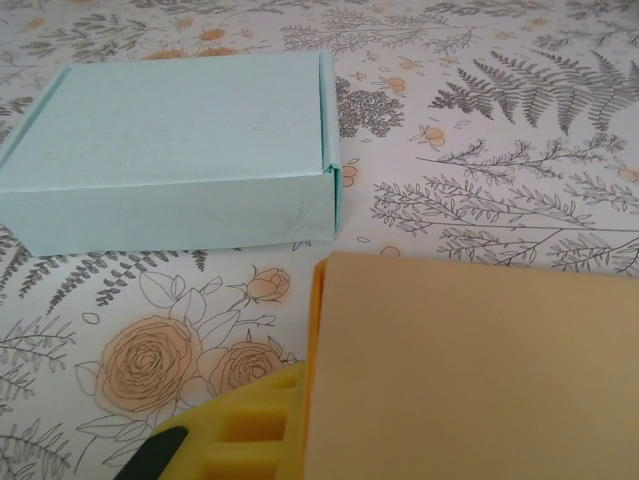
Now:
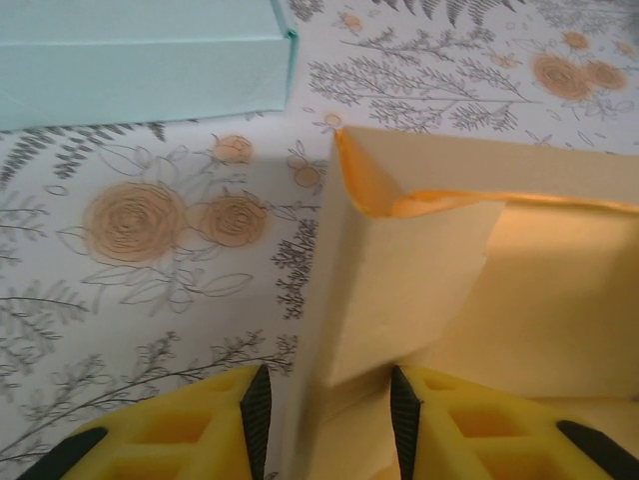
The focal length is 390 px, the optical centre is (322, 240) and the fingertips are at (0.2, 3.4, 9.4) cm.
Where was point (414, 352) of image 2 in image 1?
out of view
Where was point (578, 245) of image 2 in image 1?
out of view
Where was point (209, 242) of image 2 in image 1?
[213, 398]
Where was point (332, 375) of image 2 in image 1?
out of view
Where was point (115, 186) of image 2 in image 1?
[142, 318]
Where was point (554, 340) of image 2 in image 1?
out of view
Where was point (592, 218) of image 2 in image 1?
out of view
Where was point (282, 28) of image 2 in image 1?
[325, 163]
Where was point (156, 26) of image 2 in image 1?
[196, 165]
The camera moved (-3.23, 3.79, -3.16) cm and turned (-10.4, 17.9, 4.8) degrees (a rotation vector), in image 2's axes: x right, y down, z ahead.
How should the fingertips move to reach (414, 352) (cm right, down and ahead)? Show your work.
In image 1: out of view, so can't triangulate
Estimated depth ~ 9.3 cm
Right of the camera = (x - centre x) * depth / focal length = (414 - 322) * 9.3 / 390 = 2.2 cm
Down from the camera = (y - centre y) * depth / focal length = (352 - 240) * 9.3 / 390 = 2.7 cm
Offset = (right, down, depth) - fingertips = (2.2, 2.7, 9.3) - (0.2, 3.4, 9.4) = (2.0, -0.7, -0.1) cm
If I closed now, would that point be between the fingertips? maybe
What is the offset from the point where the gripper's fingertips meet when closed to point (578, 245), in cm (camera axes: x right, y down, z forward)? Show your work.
In image 1: out of view, so can't triangulate
Estimated depth ~ 12.1 cm
Right of the camera = (x - centre x) * depth / focal length = (578 - 322) * 12.1 / 390 = 7.9 cm
Down from the camera = (y - centre y) * depth / focal length = (245 - 240) * 12.1 / 390 = 0.2 cm
Offset = (right, down, depth) - fingertips = (7.9, 0.2, 12.1) - (0.2, 3.4, 9.4) = (7.7, -3.2, 2.7) cm
If I closed now, would that point be between the fingertips? no
